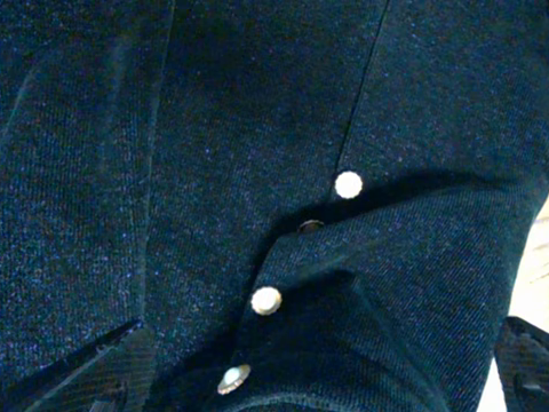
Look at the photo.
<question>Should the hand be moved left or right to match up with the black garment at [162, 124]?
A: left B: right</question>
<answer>A: left</answer>
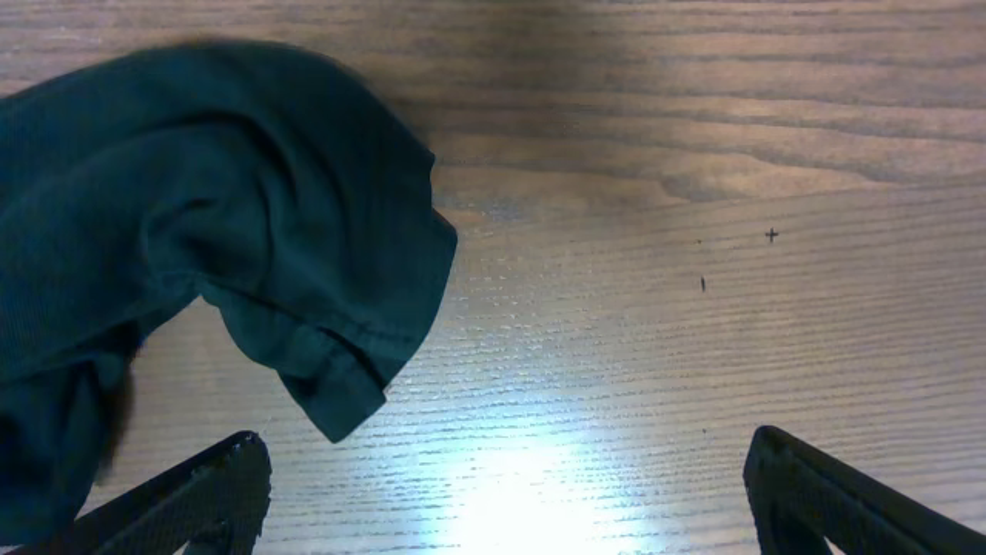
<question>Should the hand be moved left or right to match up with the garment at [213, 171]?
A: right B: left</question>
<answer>B: left</answer>
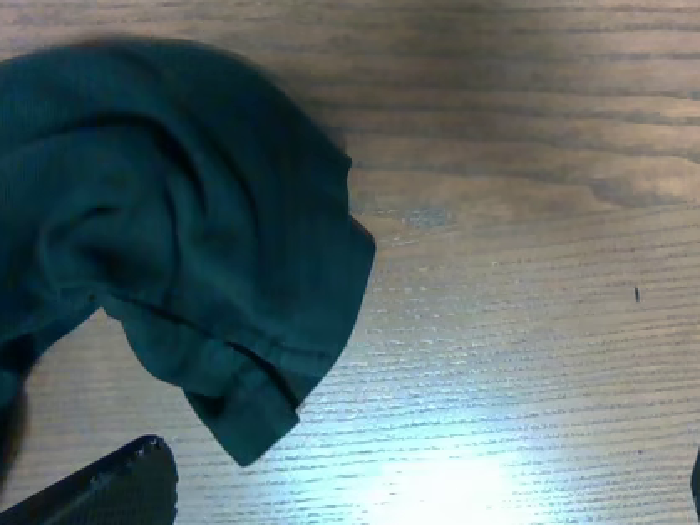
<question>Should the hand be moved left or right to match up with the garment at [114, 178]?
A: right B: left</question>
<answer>B: left</answer>
